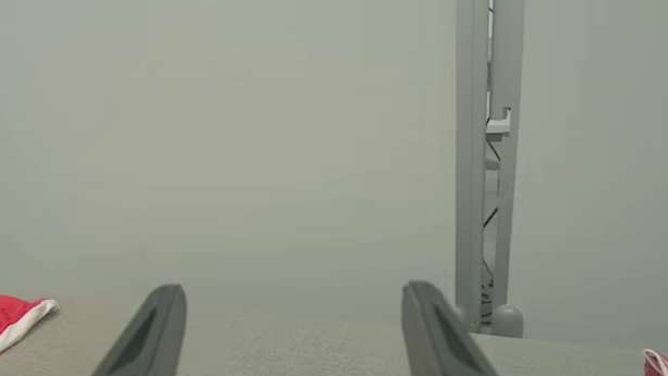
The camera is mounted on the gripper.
point (90, 335) z distance from camera:
450 mm
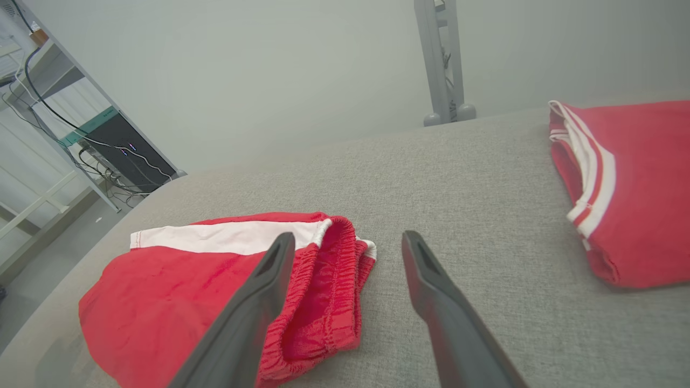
point (523, 23) z distance from camera:
437 mm
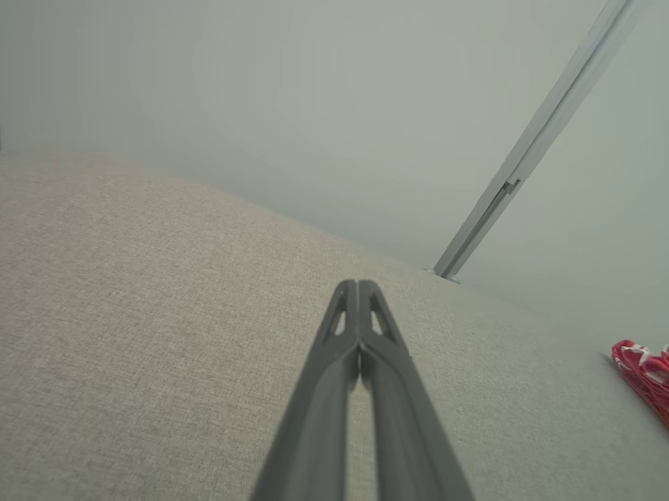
point (383, 87) z distance from camera:
608 mm
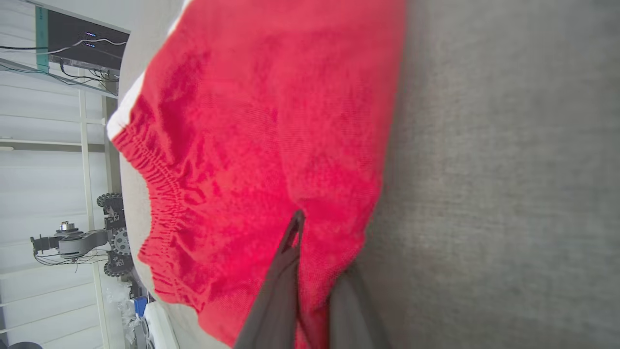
point (112, 311) z distance from camera:
1939 mm
